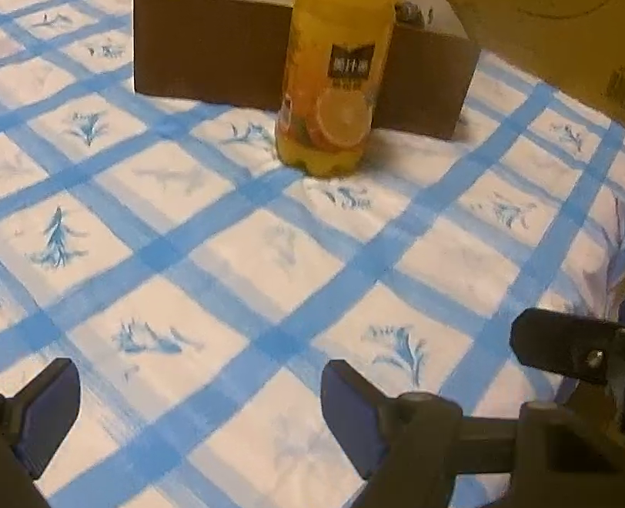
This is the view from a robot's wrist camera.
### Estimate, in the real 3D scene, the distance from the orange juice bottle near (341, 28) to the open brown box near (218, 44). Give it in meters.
0.149m

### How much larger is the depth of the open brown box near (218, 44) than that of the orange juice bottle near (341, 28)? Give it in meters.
0.092m

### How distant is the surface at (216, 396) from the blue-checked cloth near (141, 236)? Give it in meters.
0.150m

